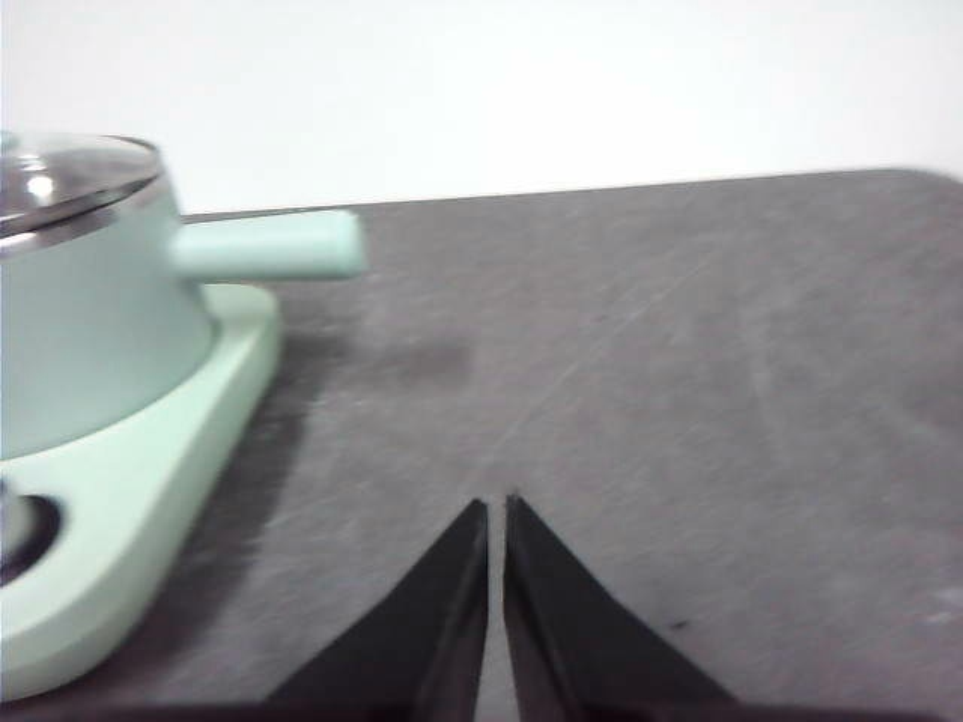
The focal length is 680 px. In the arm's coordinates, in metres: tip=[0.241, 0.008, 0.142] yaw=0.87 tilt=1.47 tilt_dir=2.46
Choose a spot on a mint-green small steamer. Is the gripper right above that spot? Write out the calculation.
Mint-green small steamer: at (83, 309)
Where the gripper would land: below the picture
Offset right in the picture ~ -0.164 m
Offset up in the picture ~ 0.151 m
Picture right, in the arm's axes = (cos(yaw), sin(yaw)) = (cos(0.87), sin(0.87)) = (0.645, 0.764)
Picture up, in the arm's axes = (-sin(yaw), cos(yaw)) = (-0.764, 0.645)
Move = offset right * picture right + offset up * picture up = -0.164 * (0.645, 0.764) + 0.151 * (-0.764, 0.645) = (-0.221, -0.028) m
New position = tip + move = (0.241, 0.008) + (-0.221, -0.028) = (0.020, -0.020) m
Length of the move = sqrt((-0.221)**2 + (-0.028)**2) = 0.223 m
Lined up (within 0.02 m)? 0.223 >= 0.02, so no
